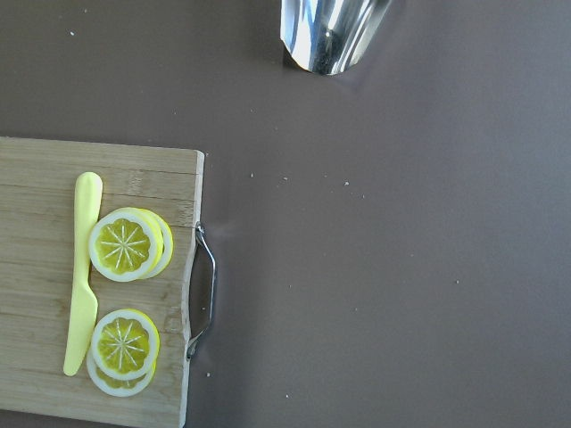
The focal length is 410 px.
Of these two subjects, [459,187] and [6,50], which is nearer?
[459,187]

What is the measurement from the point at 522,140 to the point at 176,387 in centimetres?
35.3

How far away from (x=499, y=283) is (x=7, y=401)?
1.427 feet

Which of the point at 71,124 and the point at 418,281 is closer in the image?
the point at 418,281

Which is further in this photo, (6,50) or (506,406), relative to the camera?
(6,50)

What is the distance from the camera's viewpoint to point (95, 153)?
0.350 m

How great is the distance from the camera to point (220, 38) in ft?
1.174

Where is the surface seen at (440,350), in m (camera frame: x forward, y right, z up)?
(0.344, 0.128, -0.115)

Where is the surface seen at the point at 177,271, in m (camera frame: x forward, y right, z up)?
(0.347, -0.091, -0.050)

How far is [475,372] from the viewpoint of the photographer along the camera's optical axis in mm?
342

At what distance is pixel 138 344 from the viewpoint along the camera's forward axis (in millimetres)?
343

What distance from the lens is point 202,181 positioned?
1.179 feet

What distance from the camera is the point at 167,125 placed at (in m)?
0.362

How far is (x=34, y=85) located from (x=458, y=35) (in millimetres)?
373

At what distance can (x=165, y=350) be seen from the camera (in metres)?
0.348

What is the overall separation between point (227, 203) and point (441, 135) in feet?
0.621

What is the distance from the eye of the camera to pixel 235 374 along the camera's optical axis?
1.175 ft

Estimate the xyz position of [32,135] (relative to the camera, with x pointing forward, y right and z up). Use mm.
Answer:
(373, -230, 70)

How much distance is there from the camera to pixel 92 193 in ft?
1.119

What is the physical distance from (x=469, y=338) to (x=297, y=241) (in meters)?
0.164

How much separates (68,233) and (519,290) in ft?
1.251
